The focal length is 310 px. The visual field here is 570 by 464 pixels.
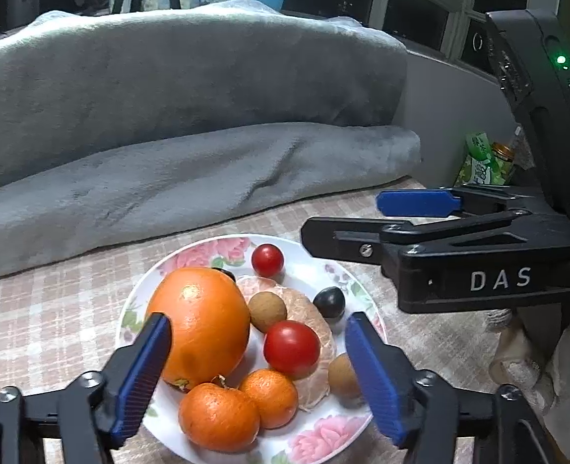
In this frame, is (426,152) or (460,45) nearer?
(426,152)

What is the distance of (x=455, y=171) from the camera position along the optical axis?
0.675 m

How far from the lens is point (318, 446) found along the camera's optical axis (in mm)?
141

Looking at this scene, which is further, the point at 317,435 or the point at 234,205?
the point at 234,205

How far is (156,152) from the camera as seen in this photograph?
0.263m

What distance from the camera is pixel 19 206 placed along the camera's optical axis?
0.190 meters

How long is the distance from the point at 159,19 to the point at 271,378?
0.286 m

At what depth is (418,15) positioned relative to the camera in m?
1.209

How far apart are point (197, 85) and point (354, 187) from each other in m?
0.223

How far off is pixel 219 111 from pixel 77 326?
24.0 cm

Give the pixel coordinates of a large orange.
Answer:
[197,325]

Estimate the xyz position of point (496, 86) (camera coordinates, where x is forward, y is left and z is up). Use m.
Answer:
(0.555, -0.514, 0.344)

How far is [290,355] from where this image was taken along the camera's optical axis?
6.42 inches

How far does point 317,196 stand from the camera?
0.370 m

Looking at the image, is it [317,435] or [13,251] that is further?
[13,251]

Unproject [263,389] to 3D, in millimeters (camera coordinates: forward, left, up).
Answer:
(153, 10, -85)

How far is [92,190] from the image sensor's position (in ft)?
0.745

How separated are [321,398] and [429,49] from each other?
6.062 feet
